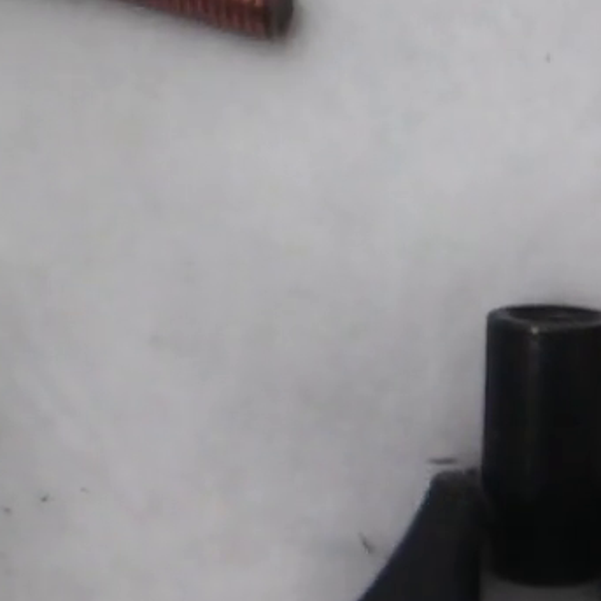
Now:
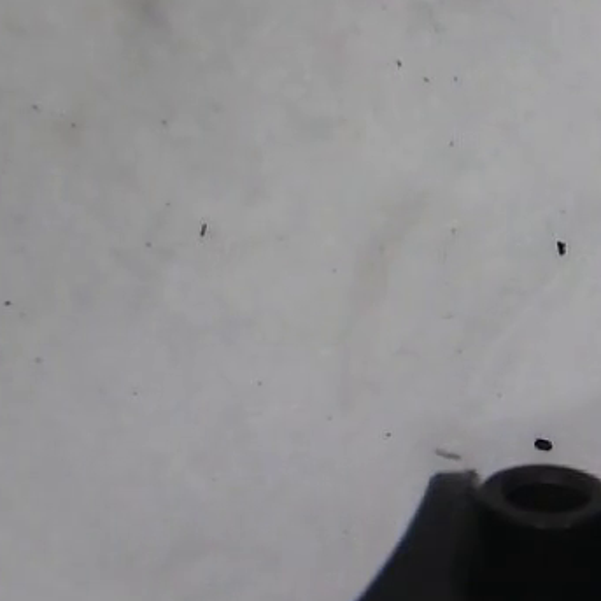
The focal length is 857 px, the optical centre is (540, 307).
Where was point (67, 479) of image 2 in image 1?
out of view
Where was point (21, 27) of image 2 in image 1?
out of view
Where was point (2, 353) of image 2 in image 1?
out of view
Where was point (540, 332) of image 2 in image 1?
out of view
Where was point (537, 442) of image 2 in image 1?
out of view
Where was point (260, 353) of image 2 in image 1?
out of view
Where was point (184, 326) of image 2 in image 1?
out of view
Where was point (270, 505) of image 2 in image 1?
out of view
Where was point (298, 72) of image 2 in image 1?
out of view
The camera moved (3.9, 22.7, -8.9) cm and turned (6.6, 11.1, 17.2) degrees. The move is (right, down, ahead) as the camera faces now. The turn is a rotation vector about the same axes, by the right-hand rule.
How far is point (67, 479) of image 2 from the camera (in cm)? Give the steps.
In image 1: out of view, so can't triangulate
Depth by eye ≈ 20.2 cm
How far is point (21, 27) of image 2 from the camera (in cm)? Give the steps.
In image 1: out of view, so can't triangulate
Depth by eye ≈ 19.9 cm
